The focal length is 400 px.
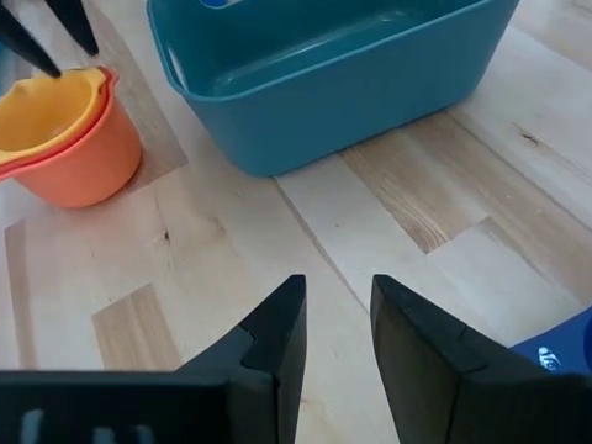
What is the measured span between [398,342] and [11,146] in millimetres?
257

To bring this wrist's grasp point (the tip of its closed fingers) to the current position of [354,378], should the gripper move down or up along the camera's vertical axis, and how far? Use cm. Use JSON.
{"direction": "down", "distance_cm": 5.4}

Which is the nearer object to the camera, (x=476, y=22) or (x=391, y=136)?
(x=476, y=22)

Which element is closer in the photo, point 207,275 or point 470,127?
point 207,275

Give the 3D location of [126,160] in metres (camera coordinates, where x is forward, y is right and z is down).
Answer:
(0.268, -0.113, -0.041)

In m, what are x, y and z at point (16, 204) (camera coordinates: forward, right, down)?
(0.286, -0.198, -0.013)

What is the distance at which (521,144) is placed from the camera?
0.24 meters

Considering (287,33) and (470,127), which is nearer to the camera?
(470,127)

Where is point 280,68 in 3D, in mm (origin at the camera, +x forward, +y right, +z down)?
(313, -12, -119)

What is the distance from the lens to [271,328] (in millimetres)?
73

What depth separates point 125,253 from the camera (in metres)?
0.25

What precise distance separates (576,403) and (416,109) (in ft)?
0.76

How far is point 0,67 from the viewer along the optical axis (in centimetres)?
39.4

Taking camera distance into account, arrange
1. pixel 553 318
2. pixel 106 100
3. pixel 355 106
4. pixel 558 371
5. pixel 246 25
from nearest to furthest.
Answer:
pixel 558 371 < pixel 553 318 < pixel 355 106 < pixel 106 100 < pixel 246 25

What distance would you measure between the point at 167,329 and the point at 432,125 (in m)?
0.20

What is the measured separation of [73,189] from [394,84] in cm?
20.4

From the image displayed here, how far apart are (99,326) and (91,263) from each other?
0.04 m

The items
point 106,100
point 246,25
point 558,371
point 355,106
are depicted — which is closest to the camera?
point 558,371

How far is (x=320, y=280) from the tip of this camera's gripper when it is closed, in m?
0.11

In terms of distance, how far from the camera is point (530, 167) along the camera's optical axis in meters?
0.23

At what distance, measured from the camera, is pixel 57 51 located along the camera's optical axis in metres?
0.39

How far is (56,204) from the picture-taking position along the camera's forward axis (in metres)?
0.26

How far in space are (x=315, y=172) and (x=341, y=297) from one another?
87 mm

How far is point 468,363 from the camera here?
0.06 meters

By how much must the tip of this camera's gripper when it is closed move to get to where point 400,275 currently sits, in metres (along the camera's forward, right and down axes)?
(0.101, 0.042, 0.009)

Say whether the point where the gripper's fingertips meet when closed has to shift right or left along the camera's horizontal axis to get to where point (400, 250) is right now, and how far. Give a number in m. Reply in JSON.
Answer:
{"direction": "right", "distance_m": 0.044}

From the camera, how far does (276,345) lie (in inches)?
2.63
